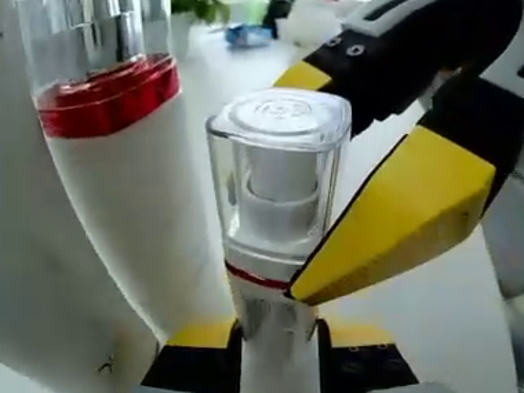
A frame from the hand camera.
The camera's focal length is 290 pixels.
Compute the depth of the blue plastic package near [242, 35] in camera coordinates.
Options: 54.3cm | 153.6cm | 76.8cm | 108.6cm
76.8cm
